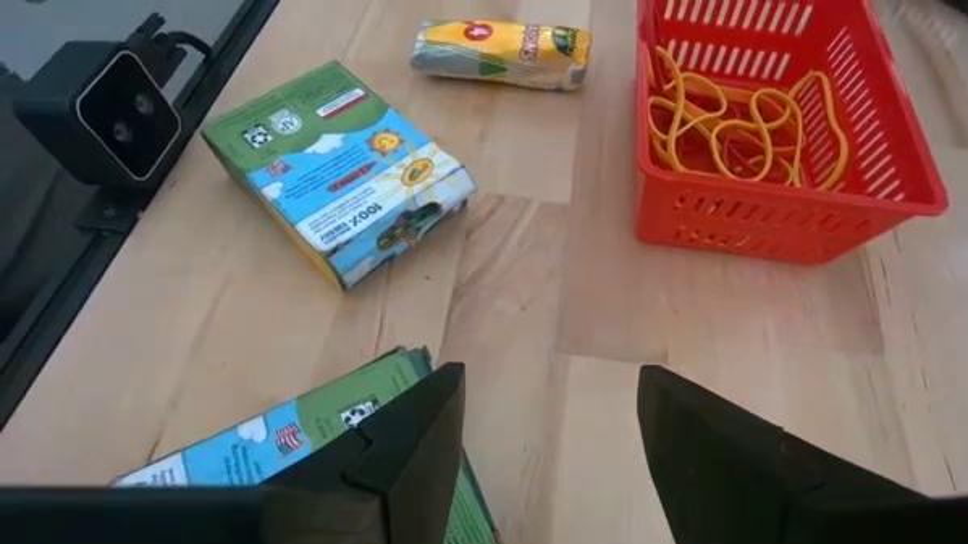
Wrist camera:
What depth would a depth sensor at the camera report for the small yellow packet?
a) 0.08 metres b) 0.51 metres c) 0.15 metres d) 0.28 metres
d

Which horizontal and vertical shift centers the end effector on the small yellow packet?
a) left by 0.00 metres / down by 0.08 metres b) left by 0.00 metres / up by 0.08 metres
b

